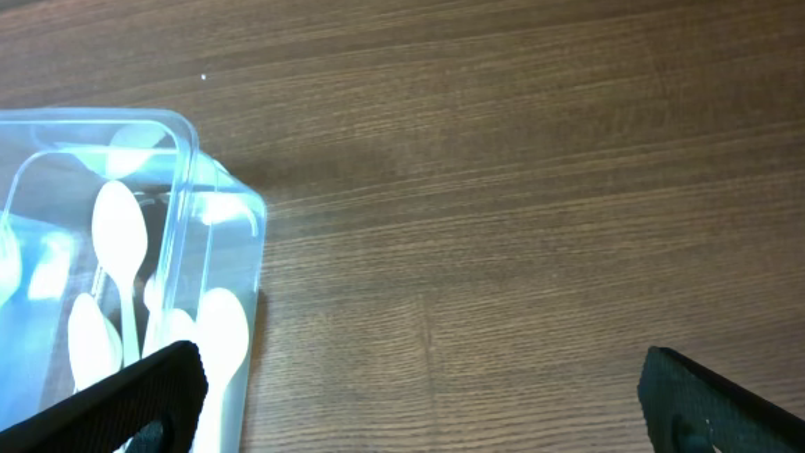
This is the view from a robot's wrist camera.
The lateral offset of the container at x=56, y=152 from the gripper fingertips is 20.0 cm to the left.
In this image, the depth of the container at x=56, y=152 is roughly 24.3 cm.
